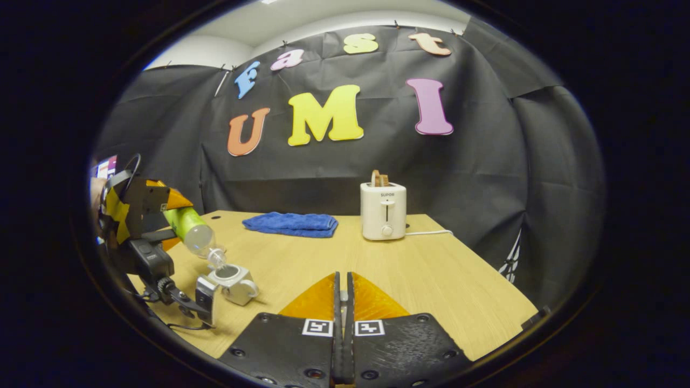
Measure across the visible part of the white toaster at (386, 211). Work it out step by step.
Physical span ≈ 12.8 cm
Edges: (360, 211), (406, 211)
Span in the image = 406 - 360 = 46 px
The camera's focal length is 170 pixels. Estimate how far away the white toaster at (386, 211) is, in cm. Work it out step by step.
Depth = focal length * physical span / span in the image = 170 * 12.8 / 46 = 47.3 cm
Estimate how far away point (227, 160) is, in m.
0.850
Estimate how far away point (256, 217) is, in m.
0.633
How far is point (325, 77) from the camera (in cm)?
66.4
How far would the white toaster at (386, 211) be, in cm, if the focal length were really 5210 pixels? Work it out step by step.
Depth = focal length * physical span / span in the image = 5210 * 12.8 / 46 = 1449.7 cm
